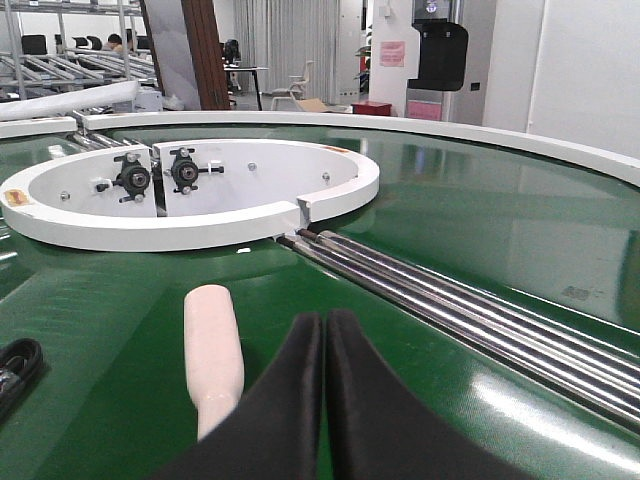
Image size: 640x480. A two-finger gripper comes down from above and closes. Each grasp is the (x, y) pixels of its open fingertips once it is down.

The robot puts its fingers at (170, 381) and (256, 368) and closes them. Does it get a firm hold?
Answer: Yes

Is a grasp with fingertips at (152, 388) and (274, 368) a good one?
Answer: Yes

